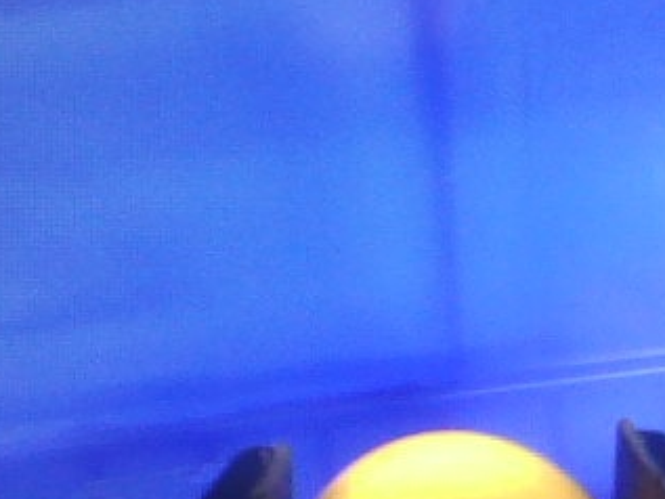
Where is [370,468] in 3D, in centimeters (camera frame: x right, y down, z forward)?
(0.4, 2.3, 10.7)

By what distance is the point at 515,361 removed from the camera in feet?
0.592

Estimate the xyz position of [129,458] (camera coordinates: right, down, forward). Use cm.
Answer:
(-3.7, 3.8, 19.6)

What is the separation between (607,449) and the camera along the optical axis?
0.183m

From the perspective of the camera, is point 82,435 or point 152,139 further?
point 82,435

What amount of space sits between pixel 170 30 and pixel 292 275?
0.174 ft

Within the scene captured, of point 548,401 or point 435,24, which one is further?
point 548,401

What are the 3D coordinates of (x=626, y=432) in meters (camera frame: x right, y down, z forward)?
(0.033, 0.021, 0.113)

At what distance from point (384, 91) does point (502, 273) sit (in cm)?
5.0

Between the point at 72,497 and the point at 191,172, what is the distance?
0.318 feet

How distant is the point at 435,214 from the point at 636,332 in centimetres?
5.9

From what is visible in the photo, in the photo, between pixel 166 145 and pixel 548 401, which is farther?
pixel 548 401

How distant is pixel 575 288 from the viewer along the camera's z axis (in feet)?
0.508

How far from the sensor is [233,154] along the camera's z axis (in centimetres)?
11.7

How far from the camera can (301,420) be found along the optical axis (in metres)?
0.192

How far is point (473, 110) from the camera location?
0.112 meters

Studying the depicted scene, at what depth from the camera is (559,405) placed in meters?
0.188

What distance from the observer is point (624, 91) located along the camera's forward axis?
11.0 cm

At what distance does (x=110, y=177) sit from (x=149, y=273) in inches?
0.96

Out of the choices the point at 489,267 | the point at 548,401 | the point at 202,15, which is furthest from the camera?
the point at 548,401

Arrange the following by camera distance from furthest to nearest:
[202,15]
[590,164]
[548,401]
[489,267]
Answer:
[548,401]
[489,267]
[590,164]
[202,15]

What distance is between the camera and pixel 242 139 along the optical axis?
11.5 cm

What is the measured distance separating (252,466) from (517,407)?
3.62 inches
